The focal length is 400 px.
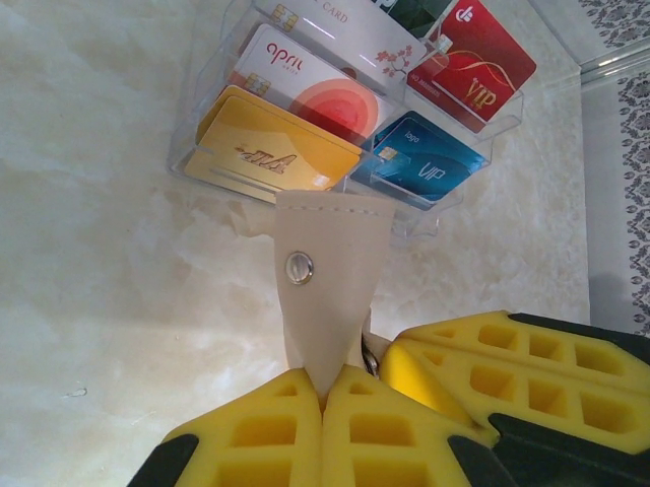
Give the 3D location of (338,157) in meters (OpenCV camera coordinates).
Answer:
(0.012, -0.051, 0.230)

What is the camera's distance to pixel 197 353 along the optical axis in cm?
21.2

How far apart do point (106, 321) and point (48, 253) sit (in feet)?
0.13

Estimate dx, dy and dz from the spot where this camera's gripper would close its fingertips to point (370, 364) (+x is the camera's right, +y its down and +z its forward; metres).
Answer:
(0.013, -0.003, 0.012)

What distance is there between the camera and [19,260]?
0.17 meters

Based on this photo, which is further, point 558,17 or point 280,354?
point 558,17

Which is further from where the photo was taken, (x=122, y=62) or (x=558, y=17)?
(x=558, y=17)

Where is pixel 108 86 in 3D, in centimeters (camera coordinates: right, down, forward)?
(-10.4, -7.9, 19.6)

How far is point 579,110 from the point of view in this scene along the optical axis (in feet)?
2.19

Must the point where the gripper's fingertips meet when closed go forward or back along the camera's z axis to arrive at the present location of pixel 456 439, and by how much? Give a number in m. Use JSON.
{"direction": "back", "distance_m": 0.031}

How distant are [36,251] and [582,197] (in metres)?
0.72

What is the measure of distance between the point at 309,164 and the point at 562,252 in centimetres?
47.8

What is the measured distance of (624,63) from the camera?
694mm

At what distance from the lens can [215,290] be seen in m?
0.22

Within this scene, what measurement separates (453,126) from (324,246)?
222mm

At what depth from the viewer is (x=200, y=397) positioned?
0.692ft

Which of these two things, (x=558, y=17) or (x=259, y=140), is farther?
(x=558, y=17)

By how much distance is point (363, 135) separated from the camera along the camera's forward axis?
234 mm

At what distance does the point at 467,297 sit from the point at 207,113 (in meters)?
0.30

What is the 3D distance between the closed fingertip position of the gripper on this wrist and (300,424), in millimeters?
27

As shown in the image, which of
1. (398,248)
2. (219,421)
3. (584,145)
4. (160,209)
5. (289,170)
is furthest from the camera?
(584,145)

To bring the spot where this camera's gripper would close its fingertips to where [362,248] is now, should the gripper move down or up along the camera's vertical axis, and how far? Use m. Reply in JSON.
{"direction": "up", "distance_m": 0.034}

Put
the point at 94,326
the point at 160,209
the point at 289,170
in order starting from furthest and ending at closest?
the point at 289,170, the point at 160,209, the point at 94,326

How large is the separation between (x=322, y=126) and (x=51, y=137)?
0.432 ft

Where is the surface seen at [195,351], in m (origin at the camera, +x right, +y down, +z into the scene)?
(-0.065, 0.056, 0.212)

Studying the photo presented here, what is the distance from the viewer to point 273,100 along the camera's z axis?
20.2 centimetres

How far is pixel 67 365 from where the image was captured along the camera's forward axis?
17.4 centimetres
